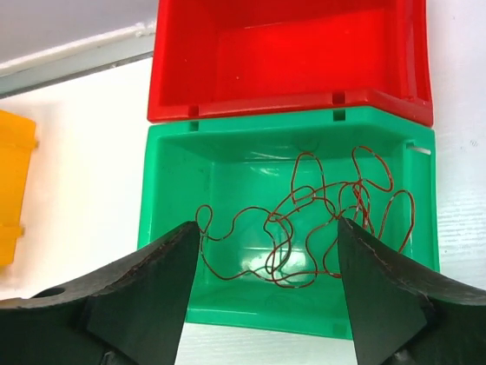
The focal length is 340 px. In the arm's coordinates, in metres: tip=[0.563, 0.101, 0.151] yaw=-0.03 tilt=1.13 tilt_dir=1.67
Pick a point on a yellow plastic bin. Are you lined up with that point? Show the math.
Yellow plastic bin: at (18, 142)
Where the gripper would land if lowered straight down: (315, 243)
Error right in the picture ≈ -0.283 m
Error up in the picture ≈ 0.103 m
Picture right, in the arm's axes = (cos(yaw), sin(yaw)) = (cos(-0.03), sin(-0.03)) = (1.000, -0.030)
Picture up, in the arm's axes = (-sin(yaw), cos(yaw)) = (0.030, 1.000)
Move = error right · picture right + error up · picture up = -0.283 · (1.000, -0.030) + 0.103 · (0.030, 1.000) = (-0.280, 0.111) m
Goal = tip + move = (0.563, 0.101) + (-0.280, 0.111) = (0.283, 0.212) m
Distance to move = √((-0.280)² + 0.111²) = 0.301 m
Lined up (within 0.02 m)? 0.301 ≥ 0.02, so no
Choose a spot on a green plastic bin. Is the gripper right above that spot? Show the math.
Green plastic bin: at (232, 163)
Where the gripper would land if lowered straight down: (315, 243)
Error right in the picture ≈ -0.066 m
Error up in the picture ≈ 0.066 m
Picture right, in the arm's axes = (cos(yaw), sin(yaw)) = (cos(-0.03), sin(-0.03)) = (1.000, -0.030)
Picture up, in the arm's axes = (-sin(yaw), cos(yaw)) = (0.030, 1.000)
Move = error right · picture right + error up · picture up = -0.066 · (1.000, -0.030) + 0.066 · (0.030, 1.000) = (-0.064, 0.068) m
Goal = tip + move = (0.563, 0.101) + (-0.064, 0.068) = (0.499, 0.169) m
Distance to move = √((-0.064)² + 0.068²) = 0.093 m
Lined up (within 0.02 m)? 0.093 ≥ 0.02, so no
